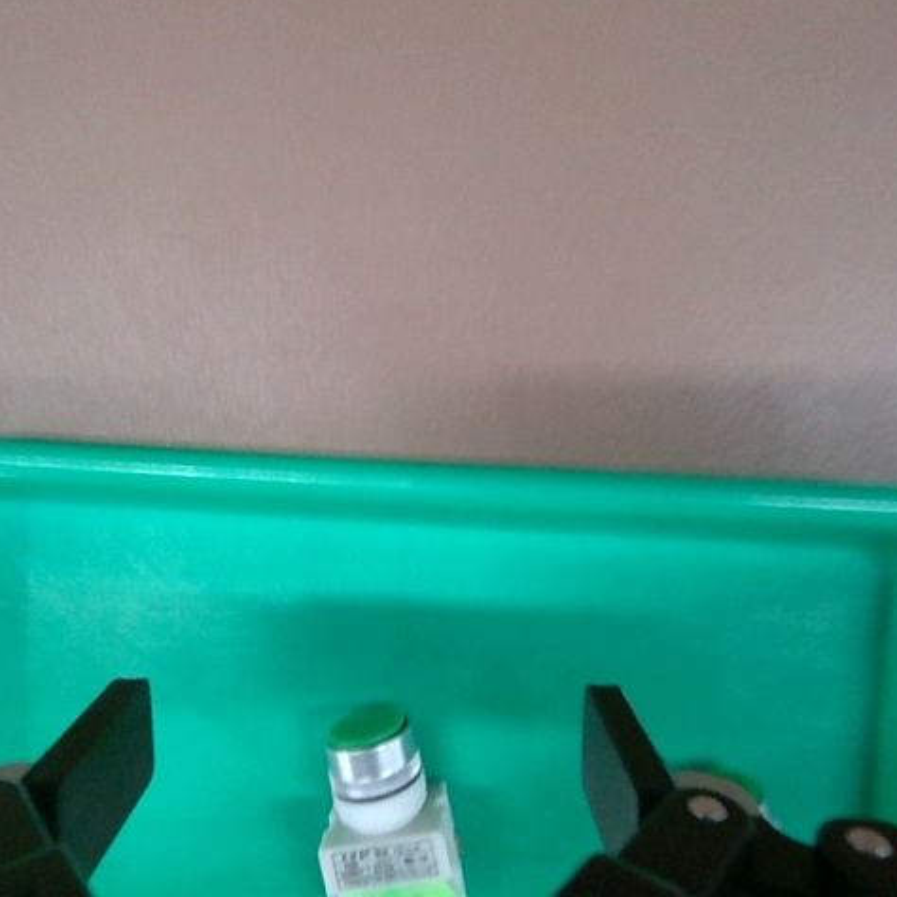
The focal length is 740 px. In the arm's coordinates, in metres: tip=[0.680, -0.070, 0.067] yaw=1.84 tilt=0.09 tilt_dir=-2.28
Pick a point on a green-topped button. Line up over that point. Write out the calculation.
Green-topped button: pixel (373, 725)
Spot straight below the gripper: (393, 648)
Error right in the picture ≈ -0.005 m
Error up in the picture ≈ -0.021 m
Picture right, in the arm's axes = (cos(yaw), sin(yaw)) = (cos(1.84), sin(1.84)) = (-0.266, 0.964)
Picture up, in the arm's axes = (-sin(yaw), cos(yaw)) = (-0.964, -0.266)
Move = error right × picture right + error up × picture up = -0.005 × (-0.266, 0.964) + (-0.021) × (-0.964, -0.266) = (0.022, 0.001) m
New position = tip + move = (0.680, -0.070) + (0.022, 0.001) = (0.702, -0.069) m
Distance to move = √(0.022² + 0.001²) = 0.022 m
Already lined up (within 0.02 m)? 0.022 ≥ 0.02, so no
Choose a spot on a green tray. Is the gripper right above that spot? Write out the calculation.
Green tray: pixel (807, 636)
Spot straight below the gripper: (393, 648)
Error right in the picture ≈ 0.126 m
Error up in the picture ≈ 0.003 m
Picture right, in the arm's axes = (cos(yaw), sin(yaw)) = (cos(1.84), sin(1.84)) = (-0.266, 0.964)
Picture up, in the arm's axes = (-sin(yaw), cos(yaw)) = (-0.964, -0.266)
Move = error right × picture right + error up × picture up = 0.126 × (-0.266, 0.964) + 0.003 × (-0.964, -0.266) = (-0.036, 0.121) m
New position = tip + move = (0.680, -0.070) + (-0.036, 0.121) = (0.644, 0.051) m
Distance to move = √((-0.036)² + 0.121²) = 0.126 m
Lined up (within 0.02 m)? 0.126 ≥ 0.02, so no
